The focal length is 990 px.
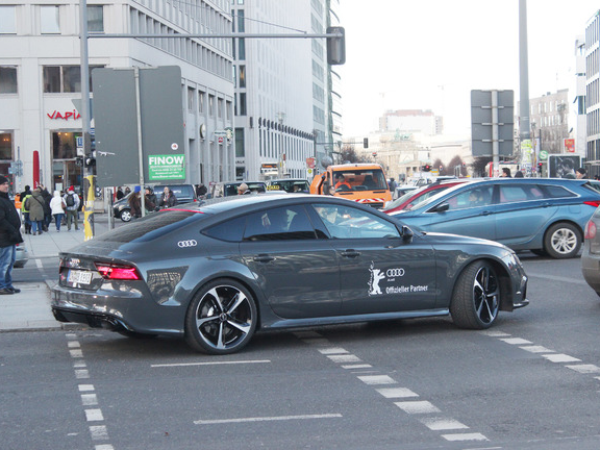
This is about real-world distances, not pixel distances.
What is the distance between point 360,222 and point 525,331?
2122 mm

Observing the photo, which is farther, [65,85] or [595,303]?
[65,85]

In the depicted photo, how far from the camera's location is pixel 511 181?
1923cm

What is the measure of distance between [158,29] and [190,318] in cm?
5981

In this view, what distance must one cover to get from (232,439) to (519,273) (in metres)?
5.47

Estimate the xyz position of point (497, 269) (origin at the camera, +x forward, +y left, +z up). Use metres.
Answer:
(10.63, -2.11, -0.47)

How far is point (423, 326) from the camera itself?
1084 centimetres

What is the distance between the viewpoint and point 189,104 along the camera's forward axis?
73637 millimetres

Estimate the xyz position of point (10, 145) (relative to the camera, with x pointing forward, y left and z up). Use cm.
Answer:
(5874, 1714, 472)

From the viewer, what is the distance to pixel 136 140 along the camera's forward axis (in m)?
16.0

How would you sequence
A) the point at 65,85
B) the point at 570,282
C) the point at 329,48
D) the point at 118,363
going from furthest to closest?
the point at 65,85, the point at 329,48, the point at 570,282, the point at 118,363

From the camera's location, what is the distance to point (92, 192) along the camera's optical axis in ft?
69.1

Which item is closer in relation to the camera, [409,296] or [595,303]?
[409,296]

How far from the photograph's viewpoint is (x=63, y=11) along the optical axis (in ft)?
193

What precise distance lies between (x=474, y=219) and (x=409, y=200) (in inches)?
84.9

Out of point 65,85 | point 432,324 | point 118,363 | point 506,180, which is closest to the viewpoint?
point 118,363

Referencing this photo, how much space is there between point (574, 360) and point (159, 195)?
128ft

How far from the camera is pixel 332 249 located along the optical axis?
31.6 ft

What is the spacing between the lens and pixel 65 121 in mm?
58976

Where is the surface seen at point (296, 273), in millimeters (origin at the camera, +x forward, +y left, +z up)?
(9398, 35, -459)

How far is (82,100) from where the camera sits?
87.5 feet

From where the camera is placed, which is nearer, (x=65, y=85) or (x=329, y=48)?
(x=329, y=48)

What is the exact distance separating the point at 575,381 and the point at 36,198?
29.2m
